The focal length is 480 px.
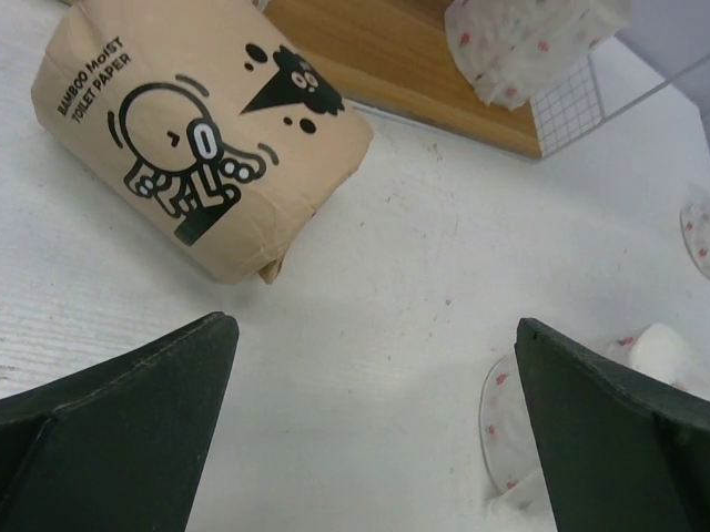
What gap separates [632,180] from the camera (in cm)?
56.9

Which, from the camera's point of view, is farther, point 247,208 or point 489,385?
point 489,385

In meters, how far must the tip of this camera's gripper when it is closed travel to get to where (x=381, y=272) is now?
0.178

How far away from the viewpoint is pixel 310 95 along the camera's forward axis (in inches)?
8.46

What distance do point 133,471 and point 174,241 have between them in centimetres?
14.7

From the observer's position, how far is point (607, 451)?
83mm

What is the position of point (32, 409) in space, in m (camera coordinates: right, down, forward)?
(-0.050, 0.023, 0.078)

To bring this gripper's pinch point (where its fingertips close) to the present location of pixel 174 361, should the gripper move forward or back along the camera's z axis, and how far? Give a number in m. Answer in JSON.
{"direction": "back", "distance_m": 0.037}

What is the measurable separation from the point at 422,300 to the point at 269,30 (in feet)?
0.643

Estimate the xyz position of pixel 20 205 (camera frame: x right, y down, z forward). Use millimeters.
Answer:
(-154, -28, 232)

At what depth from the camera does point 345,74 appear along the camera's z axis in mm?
345

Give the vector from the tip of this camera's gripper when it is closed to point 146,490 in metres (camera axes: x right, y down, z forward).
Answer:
(-0.049, 0.028, -0.048)

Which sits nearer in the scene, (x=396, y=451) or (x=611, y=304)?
(x=396, y=451)

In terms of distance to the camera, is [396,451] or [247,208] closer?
[247,208]

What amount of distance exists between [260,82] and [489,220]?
25.6 cm

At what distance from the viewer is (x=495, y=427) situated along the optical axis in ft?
1.039

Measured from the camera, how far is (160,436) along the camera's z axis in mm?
106

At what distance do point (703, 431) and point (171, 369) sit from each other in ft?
0.333

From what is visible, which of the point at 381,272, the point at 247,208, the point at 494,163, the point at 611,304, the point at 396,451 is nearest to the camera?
the point at 247,208

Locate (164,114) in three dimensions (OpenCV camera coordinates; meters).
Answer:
(-0.071, -0.057, 0.186)

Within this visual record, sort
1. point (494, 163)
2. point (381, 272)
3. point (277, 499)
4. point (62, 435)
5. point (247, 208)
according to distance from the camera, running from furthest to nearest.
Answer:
1. point (494, 163)
2. point (381, 272)
3. point (277, 499)
4. point (247, 208)
5. point (62, 435)

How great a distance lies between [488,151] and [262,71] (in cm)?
27.9

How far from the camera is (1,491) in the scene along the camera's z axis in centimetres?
6.5

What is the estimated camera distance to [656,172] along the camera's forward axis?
2.006 ft

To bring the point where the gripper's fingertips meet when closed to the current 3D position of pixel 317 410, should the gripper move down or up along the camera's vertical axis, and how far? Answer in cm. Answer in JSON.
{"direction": "down", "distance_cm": 6.3}

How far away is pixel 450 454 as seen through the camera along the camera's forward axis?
310 millimetres

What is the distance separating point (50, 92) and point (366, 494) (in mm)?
247
